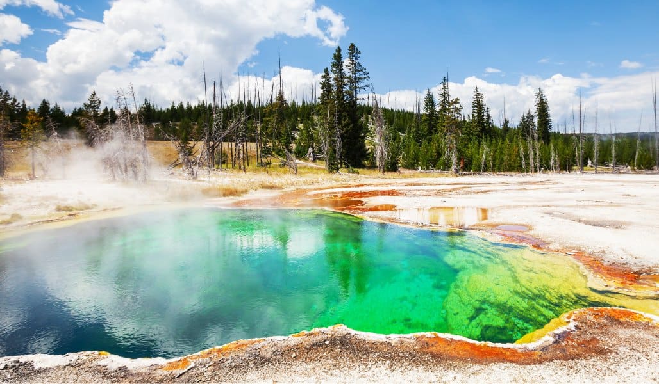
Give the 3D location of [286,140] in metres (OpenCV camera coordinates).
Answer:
(-6.87, -8.31, 51.50)

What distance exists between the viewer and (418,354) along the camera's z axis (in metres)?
4.55

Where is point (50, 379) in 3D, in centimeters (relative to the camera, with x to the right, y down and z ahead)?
(-366, 247, 420)

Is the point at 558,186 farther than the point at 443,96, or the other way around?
the point at 443,96

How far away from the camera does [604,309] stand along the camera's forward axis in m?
5.91

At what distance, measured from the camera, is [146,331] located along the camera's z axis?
232 inches

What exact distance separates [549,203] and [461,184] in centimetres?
1510

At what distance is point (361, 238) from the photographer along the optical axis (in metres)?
12.6

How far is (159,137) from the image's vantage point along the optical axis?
227ft

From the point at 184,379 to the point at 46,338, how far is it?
11.3 ft

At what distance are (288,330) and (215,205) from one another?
15597mm

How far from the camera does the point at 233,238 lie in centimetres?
1283

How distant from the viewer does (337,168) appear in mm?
39375

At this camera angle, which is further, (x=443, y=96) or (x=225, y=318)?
(x=443, y=96)

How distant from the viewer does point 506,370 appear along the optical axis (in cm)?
413

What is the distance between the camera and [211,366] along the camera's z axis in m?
4.43

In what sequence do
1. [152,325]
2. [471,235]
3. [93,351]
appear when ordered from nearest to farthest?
[93,351], [152,325], [471,235]

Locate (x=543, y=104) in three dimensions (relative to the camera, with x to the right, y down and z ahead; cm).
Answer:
(4716, -1924, 7031)

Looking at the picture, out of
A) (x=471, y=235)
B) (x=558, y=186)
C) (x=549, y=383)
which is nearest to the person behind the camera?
(x=549, y=383)

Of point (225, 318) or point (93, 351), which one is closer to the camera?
point (93, 351)

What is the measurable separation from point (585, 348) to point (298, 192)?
2322 cm

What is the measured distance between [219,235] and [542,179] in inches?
1592

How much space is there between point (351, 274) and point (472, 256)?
3922 mm
